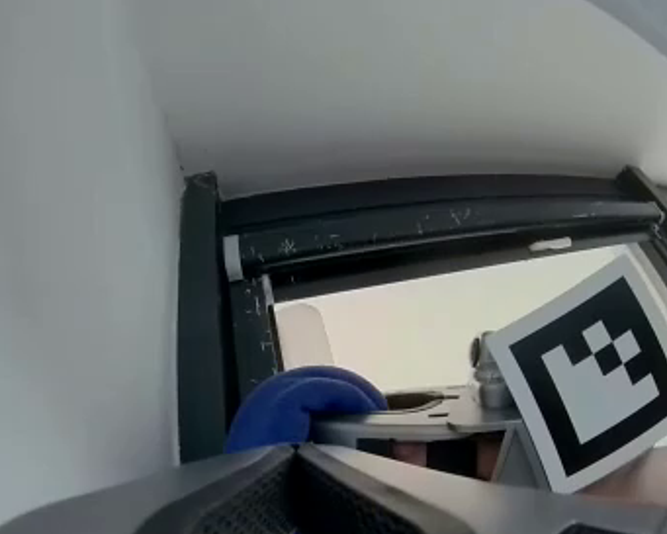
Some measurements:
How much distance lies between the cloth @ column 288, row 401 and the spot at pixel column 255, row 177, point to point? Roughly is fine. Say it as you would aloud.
Thirty-one centimetres.

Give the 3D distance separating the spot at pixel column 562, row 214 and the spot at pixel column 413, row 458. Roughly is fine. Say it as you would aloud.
Forty-three centimetres.

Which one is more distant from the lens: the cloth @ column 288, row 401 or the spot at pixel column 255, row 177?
The spot at pixel column 255, row 177.

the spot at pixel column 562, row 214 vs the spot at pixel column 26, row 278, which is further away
The spot at pixel column 562, row 214.

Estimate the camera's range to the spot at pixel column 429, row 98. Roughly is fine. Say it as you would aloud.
Thirty-four centimetres.

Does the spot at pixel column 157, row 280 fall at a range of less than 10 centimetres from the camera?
No.

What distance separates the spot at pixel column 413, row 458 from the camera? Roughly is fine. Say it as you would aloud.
Twelve centimetres.

